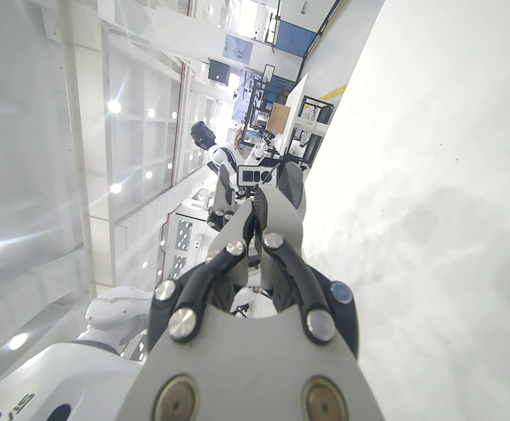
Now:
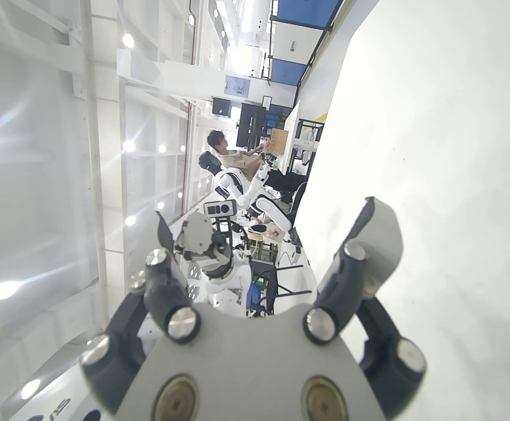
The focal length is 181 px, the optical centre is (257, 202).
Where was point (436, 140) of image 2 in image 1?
out of view
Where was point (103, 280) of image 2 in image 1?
[88, 245]
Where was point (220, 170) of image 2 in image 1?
[214, 143]
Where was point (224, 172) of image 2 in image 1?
[218, 146]
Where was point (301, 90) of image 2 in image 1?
[307, 62]
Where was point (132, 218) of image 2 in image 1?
[118, 185]
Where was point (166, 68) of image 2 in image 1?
[157, 16]
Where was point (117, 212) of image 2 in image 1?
[101, 178]
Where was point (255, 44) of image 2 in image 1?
[261, 1]
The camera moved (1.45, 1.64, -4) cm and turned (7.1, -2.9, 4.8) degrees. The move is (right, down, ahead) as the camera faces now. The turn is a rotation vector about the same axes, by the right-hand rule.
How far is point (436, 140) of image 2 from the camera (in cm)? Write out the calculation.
In image 1: out of view, so can't triangulate
Depth ≈ 18.8 cm
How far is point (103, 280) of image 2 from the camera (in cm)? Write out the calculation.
In image 1: (88, 245)
Lens distortion: too large to triangulate
Depth ≈ 341.6 cm
